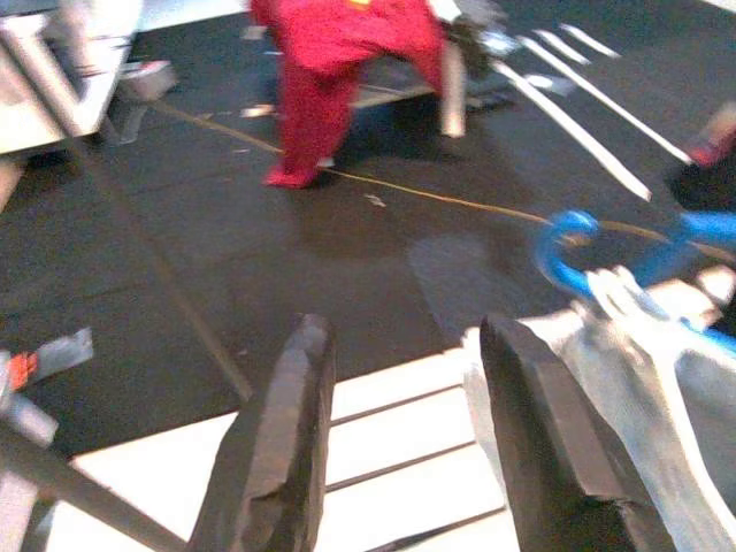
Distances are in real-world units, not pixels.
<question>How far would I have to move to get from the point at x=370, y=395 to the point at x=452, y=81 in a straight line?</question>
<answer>88cm</answer>
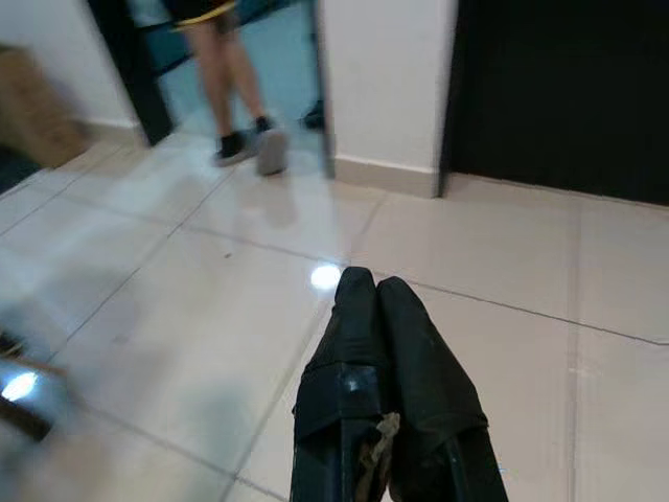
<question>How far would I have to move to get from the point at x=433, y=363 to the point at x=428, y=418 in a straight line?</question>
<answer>1cm</answer>
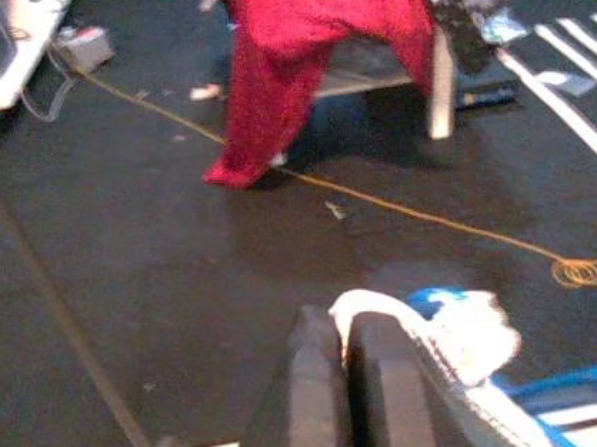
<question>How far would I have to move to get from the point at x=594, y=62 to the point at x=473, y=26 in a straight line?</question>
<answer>89cm</answer>
